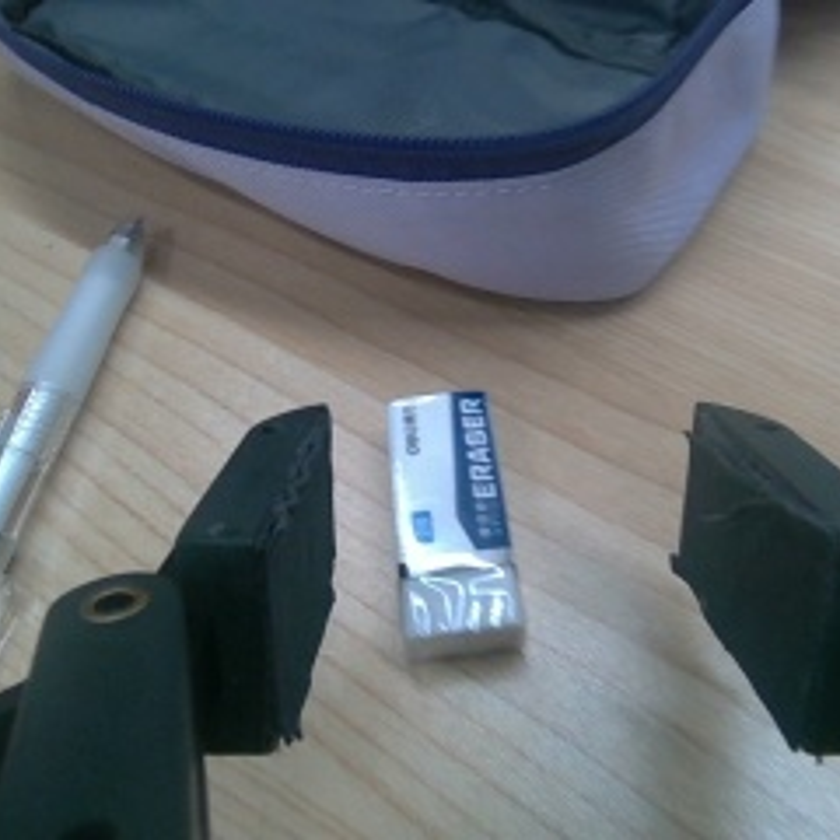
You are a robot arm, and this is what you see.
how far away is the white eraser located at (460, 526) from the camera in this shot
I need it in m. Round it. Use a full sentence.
In camera coordinates, the white eraser located at (460, 526) has a depth of 0.12 m.
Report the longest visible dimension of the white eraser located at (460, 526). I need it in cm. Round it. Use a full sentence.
The object referred to as the white eraser located at (460, 526) is roughly 4 cm long.
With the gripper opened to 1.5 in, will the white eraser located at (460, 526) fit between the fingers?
yep
